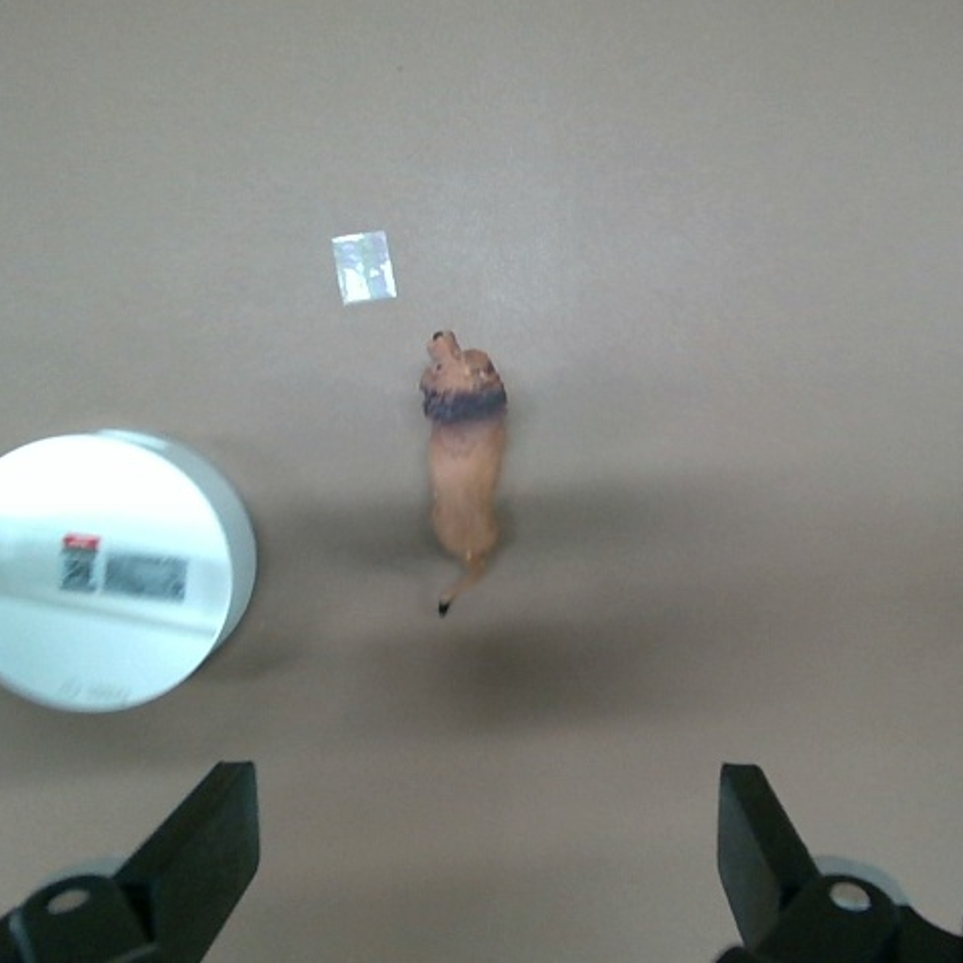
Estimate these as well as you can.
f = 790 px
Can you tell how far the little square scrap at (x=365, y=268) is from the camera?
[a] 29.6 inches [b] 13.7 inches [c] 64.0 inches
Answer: [b] 13.7 inches
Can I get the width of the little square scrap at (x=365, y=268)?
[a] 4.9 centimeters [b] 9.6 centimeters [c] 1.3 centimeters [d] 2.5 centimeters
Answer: [d] 2.5 centimeters
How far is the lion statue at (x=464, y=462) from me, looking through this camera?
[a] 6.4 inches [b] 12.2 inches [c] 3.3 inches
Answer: [b] 12.2 inches
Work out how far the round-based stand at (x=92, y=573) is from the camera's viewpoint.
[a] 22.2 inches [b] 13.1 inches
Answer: [b] 13.1 inches
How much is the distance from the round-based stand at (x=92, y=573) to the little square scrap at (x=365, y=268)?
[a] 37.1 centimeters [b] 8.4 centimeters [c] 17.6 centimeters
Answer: [c] 17.6 centimeters
